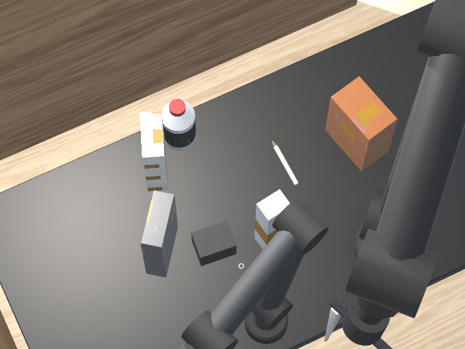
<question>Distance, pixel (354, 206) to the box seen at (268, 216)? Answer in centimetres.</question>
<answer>Close to 26 cm.</answer>
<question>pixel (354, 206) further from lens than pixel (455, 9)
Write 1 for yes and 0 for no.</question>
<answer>1</answer>
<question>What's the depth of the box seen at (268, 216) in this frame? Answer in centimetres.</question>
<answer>It's about 237 cm away.</answer>
